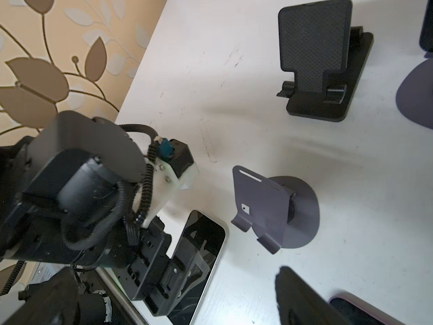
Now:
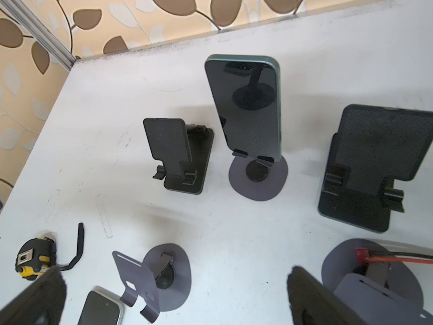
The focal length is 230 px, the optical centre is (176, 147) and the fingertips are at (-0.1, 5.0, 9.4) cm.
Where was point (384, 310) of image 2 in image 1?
out of view
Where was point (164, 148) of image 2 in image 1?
[303, 51]
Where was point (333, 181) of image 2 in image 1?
out of view
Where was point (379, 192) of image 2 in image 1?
out of view
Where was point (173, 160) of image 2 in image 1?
[314, 70]
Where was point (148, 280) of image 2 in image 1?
[278, 204]
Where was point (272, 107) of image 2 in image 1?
out of view
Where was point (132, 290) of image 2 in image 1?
[246, 215]
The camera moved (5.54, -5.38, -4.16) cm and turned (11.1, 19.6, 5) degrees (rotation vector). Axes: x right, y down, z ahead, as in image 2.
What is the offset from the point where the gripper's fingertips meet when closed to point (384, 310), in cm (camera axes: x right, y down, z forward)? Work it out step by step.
In image 1: out of view, so can't triangulate
Estimated depth ≈ 19.2 cm
Right of the camera ≈ 17.4 cm
Down from the camera ≈ 12.7 cm
Offset = (right, down, depth) − fingertips = (17.4, 12.7, 19.2) − (-0.1, 5.0, 9.4) = (17.5, 7.7, 9.8) cm
Would the fingertips close on that exact spot? no
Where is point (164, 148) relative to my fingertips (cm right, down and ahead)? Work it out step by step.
In image 1: (303, 51)
Lens distortion: small, but non-square pixels can throw off triangulation
Estimated depth ≈ 34.1 cm
Right of the camera = (x − centre x) × depth / focal length = (164 − 176) × 34.1 / 230 = -1.8 cm
Down from the camera = (y − centre y) × depth / focal length = (148 − 147) × 34.1 / 230 = 0.1 cm
Offset = (right, down, depth) − fingertips = (-1.8, 0.1, 34.1) − (-0.1, 5.0, 9.4) = (-1.7, -4.9, 24.7) cm
Would the fingertips close on that exact spot? no
